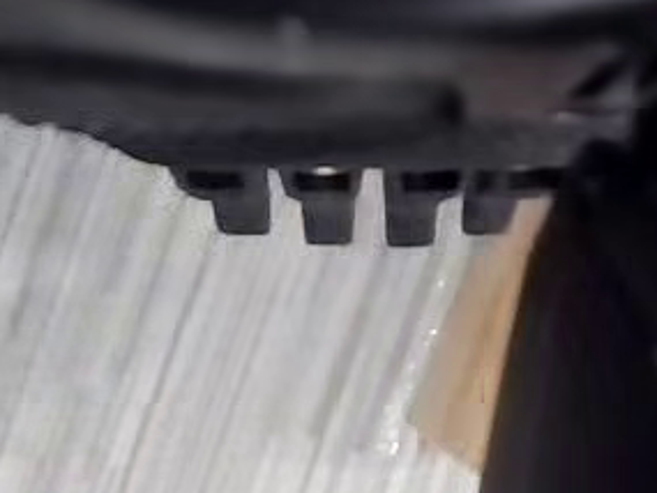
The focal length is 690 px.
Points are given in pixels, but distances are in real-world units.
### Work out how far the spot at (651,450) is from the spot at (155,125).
approx 0.053 meters

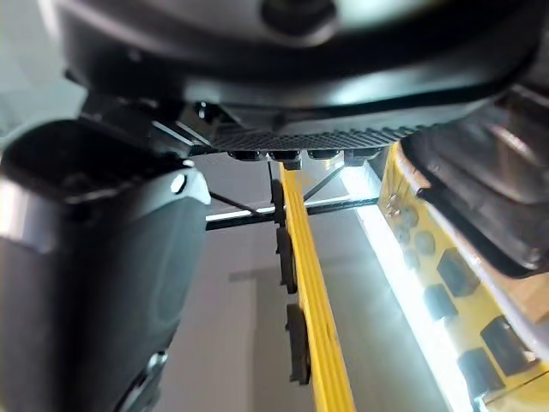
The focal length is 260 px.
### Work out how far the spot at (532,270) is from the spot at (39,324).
approx 0.331 meters

